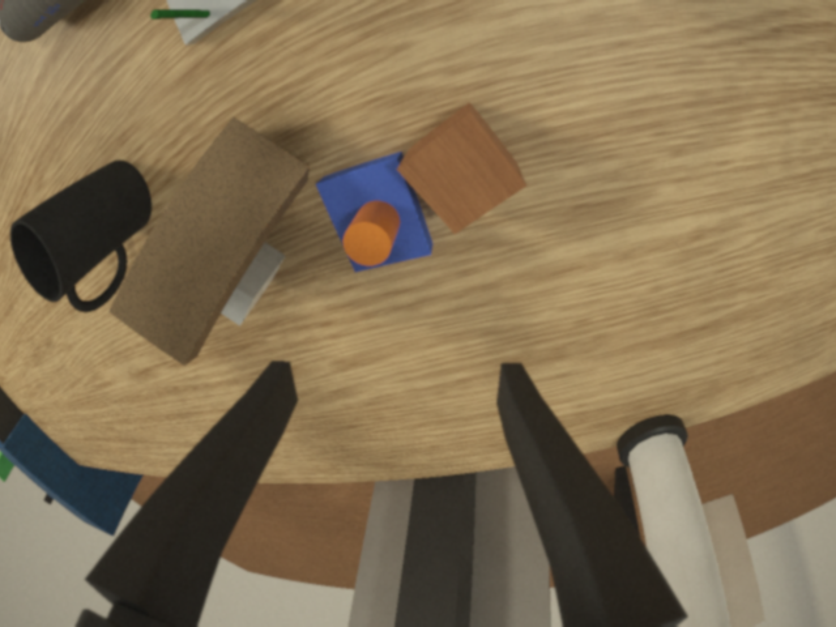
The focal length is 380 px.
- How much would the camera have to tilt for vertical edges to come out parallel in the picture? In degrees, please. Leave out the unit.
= 52
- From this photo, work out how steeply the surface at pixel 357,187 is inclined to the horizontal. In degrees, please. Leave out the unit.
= 0
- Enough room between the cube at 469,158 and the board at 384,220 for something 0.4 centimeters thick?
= yes
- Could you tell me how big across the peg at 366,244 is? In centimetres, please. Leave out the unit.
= 2.9
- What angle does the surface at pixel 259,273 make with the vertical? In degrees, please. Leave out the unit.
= 0
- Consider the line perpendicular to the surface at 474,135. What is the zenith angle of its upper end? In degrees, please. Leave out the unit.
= 0
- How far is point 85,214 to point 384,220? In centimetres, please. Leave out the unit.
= 22.5
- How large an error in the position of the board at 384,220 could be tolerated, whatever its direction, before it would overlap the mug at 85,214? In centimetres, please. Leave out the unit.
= 16.8
